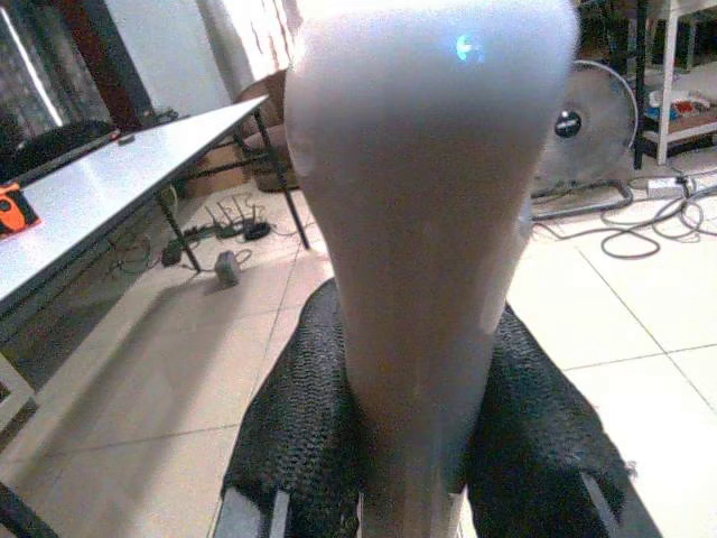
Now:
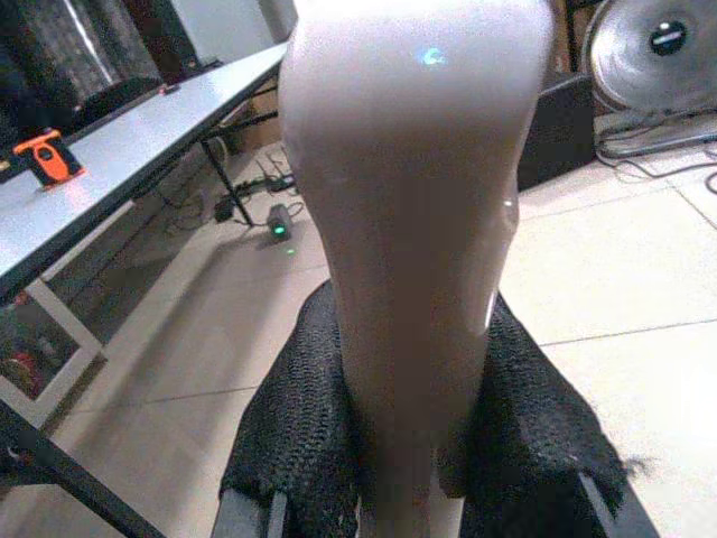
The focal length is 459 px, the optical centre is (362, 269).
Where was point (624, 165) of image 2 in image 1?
[537, 227]
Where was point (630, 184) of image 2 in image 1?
[542, 243]
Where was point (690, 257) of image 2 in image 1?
[588, 309]
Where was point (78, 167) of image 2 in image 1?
[35, 218]
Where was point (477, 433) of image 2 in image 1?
on the gripper
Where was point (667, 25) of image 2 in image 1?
[566, 113]
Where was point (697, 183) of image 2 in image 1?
[595, 245]
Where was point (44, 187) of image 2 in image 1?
[1, 237]
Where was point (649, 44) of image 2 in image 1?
[554, 127]
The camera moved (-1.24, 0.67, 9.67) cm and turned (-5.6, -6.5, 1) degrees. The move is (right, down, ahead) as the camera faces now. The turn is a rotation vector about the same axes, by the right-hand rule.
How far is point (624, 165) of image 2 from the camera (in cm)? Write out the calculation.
In image 1: (537, 227)
Lens distortion: small
With the camera's turn undone = (537, 227) rotated by (5.6, 6.5, -1) degrees = (602, 174)
Shift in x = 602 - 624 = -22 px
Pixels from centre = 602 - 362 = 240 px
Depth = (focal length × move right - pixels from centre × move ahead) / shift = (459 × (-1.24) - 240 × 9.67) / (-22) = (-569.16 - 2320.8) / (-22) = -2889.96 / (-22) = 131.4 cm
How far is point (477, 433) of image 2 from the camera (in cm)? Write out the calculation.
In image 1: it moves with the camera, so can't triangulate
Estimated depth ≈ 6.5 cm
